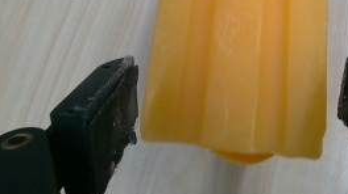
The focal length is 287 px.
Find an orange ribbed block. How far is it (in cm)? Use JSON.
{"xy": [240, 28], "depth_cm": 11.3}
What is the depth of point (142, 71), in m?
0.208
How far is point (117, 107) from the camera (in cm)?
7.9
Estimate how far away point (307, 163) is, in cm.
17.9
